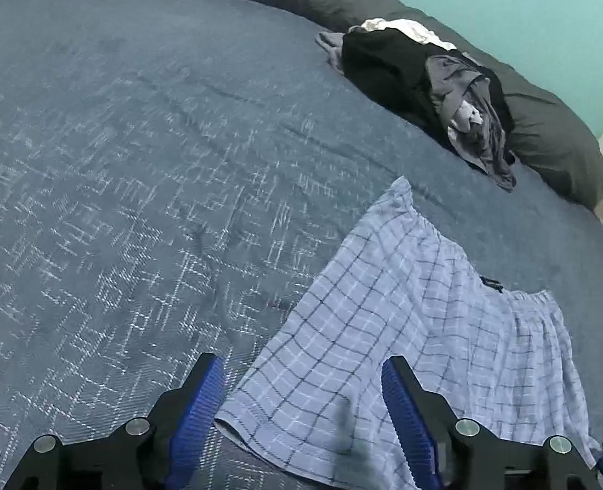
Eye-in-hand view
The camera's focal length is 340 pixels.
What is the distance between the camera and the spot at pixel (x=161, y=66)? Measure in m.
about 0.291 meters

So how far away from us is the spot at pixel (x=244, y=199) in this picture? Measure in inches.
about 8.6 inches

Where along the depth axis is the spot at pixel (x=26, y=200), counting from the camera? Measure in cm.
about 14.3 centimeters

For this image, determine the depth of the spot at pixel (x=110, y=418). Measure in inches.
about 4.3 inches

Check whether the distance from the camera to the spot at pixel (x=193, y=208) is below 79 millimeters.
no

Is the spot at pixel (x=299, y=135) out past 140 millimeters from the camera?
yes

